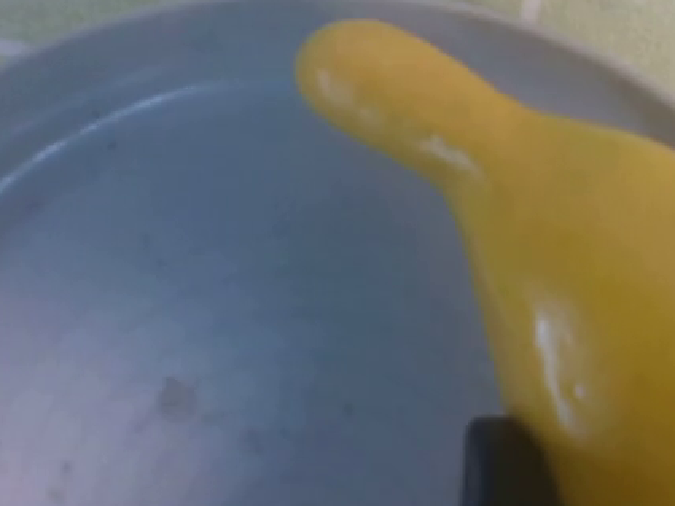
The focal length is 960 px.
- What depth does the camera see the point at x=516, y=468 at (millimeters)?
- 101 millimeters
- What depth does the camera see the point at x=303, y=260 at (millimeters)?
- 160 millimeters
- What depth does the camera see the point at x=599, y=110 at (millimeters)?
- 160 millimeters
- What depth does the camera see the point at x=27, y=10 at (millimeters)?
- 164 millimeters
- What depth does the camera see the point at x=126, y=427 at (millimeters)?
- 164 millimeters
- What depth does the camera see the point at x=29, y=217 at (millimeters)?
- 161 millimeters
